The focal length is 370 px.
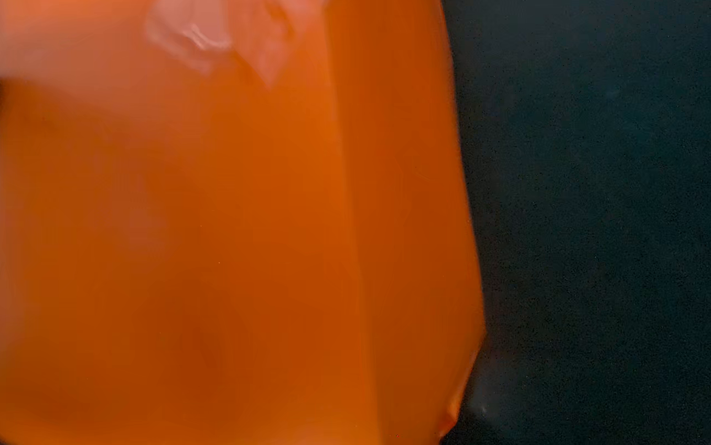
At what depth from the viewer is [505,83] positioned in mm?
101

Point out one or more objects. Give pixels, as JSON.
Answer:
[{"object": "paper", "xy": [188, 246]}]

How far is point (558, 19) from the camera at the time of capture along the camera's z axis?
9.6cm

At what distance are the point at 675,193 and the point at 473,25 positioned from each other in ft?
0.192

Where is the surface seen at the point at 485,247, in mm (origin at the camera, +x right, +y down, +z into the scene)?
(33, 5, 102)

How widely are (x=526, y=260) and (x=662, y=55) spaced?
0.051 meters

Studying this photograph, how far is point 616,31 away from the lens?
0.300 ft

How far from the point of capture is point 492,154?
0.102 m

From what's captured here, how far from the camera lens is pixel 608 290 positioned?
0.302ft

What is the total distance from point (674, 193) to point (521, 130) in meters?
0.032

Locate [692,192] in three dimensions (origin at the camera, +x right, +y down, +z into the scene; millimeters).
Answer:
(68, -6, 87)

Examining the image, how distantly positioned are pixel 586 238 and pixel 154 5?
99mm

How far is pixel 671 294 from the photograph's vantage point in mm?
88

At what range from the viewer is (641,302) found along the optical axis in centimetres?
9.0

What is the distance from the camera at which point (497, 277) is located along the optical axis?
101 millimetres
